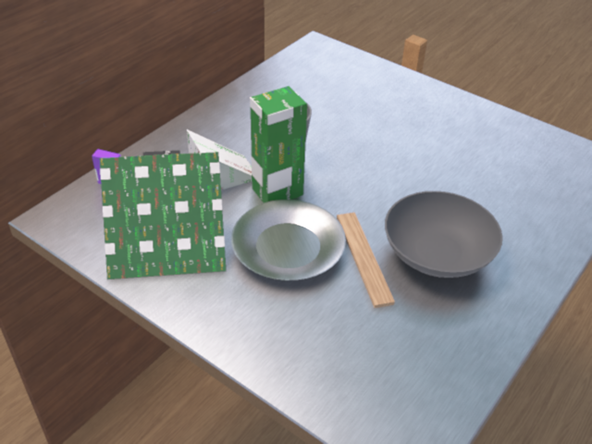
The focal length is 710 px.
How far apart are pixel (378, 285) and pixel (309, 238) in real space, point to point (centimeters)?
13.6
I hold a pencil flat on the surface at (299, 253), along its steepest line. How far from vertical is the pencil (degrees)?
90
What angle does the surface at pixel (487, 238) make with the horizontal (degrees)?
52
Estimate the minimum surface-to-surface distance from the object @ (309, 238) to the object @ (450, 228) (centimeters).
6.0
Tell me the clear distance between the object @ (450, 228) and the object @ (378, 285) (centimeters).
3.0
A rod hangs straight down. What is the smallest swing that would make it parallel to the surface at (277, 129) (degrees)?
0
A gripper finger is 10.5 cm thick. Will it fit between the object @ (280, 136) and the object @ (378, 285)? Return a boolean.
false
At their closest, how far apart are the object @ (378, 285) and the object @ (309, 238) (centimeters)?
1.3
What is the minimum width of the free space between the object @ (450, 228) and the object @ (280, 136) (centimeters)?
14.9
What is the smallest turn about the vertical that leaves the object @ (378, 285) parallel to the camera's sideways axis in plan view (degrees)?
76
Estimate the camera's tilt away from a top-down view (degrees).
47
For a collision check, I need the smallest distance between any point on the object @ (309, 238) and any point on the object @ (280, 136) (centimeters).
0.6
